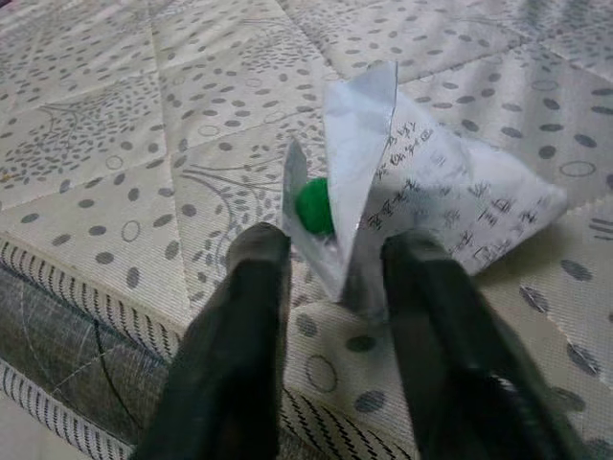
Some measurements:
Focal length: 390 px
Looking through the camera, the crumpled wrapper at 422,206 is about 13.1 centimetres away.
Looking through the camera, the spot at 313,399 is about 10.4 centimetres away.
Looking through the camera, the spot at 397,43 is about 22.9 centimetres away.
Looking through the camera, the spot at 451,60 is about 20.6 centimetres away.
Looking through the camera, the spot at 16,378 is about 18.6 centimetres away.
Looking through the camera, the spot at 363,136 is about 11.7 centimetres away.
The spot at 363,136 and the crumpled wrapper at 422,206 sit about 3.3 centimetres from each other.
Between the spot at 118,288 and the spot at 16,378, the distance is 9.5 centimetres.
